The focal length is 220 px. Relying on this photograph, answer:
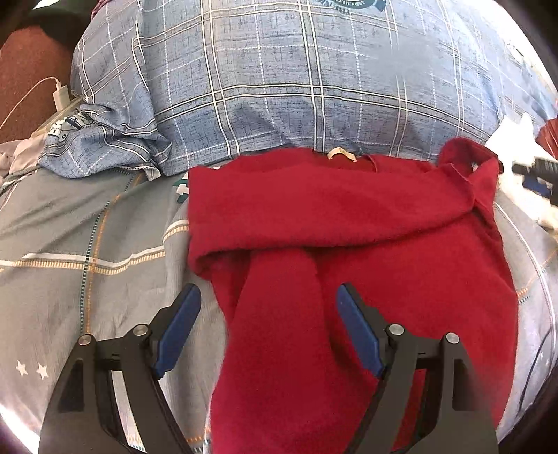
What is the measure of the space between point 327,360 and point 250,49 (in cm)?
37.2

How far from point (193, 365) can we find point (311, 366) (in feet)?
0.30

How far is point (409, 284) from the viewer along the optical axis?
142 millimetres

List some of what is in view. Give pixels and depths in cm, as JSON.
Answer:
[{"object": "small red fleece garment", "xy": [349, 227], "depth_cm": 16.5}, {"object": "grey bedspread", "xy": [87, 244], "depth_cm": 18.5}, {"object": "large blue plaid pillow", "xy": [279, 77], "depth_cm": 25.5}]

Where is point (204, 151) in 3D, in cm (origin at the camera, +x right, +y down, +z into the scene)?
(-10.5, -12.7, 32.5)

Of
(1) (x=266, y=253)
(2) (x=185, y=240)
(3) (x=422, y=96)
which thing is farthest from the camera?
(3) (x=422, y=96)

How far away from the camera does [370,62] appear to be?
0.23m

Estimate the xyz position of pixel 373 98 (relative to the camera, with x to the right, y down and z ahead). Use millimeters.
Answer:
(163, -203, 261)

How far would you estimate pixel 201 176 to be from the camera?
0.22 meters

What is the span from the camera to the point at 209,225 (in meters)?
0.17

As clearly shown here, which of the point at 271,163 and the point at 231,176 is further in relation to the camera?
the point at 271,163

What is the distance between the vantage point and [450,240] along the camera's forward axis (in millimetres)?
164

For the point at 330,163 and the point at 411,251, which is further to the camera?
the point at 330,163

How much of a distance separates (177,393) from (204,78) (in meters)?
0.38

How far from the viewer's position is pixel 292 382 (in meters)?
0.10

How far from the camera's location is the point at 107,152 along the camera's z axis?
0.769ft

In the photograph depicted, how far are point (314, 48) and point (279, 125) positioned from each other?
0.14 metres

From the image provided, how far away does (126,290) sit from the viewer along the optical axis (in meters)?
0.18
